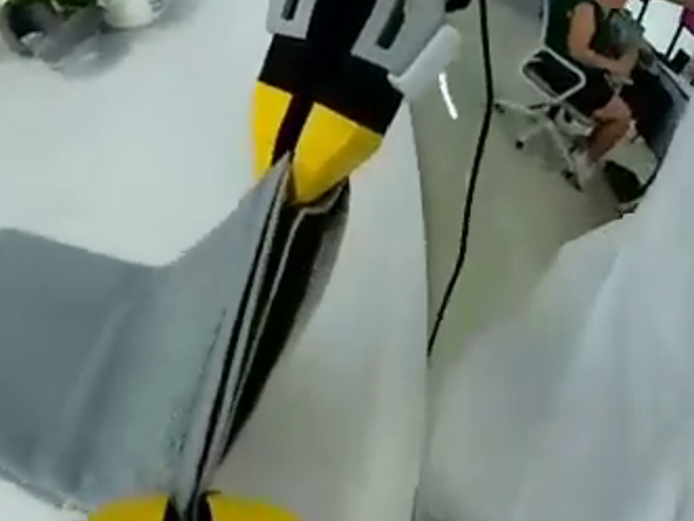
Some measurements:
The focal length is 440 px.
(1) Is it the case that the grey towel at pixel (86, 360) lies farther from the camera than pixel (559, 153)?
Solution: no
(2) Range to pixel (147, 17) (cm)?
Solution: 55.6 centimetres
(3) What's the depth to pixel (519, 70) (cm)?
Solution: 274.6 centimetres
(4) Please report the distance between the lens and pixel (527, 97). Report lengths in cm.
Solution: 251.7 centimetres
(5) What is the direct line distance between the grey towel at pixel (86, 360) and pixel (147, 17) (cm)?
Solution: 54.5 centimetres
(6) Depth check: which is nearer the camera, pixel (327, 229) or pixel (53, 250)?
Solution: pixel (327, 229)
